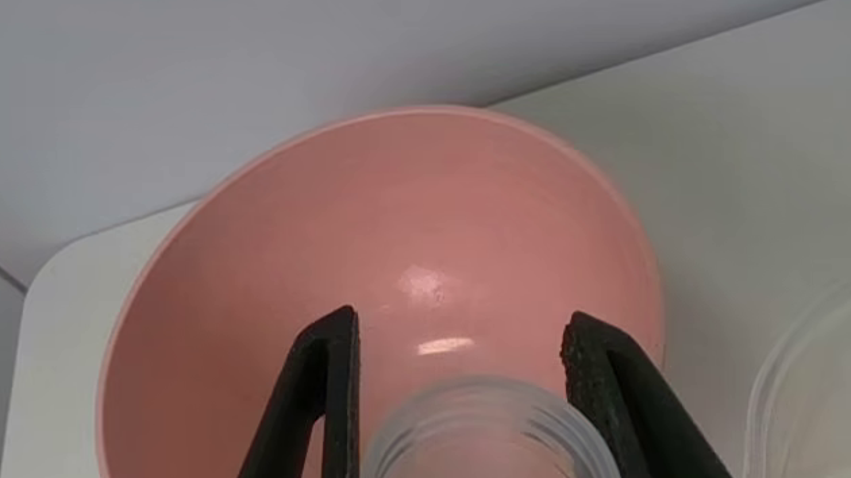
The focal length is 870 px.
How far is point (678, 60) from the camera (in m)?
0.320
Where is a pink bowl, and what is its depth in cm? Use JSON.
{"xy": [428, 216], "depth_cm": 26.6}
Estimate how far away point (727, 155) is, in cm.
29.6
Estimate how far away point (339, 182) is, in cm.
26.6
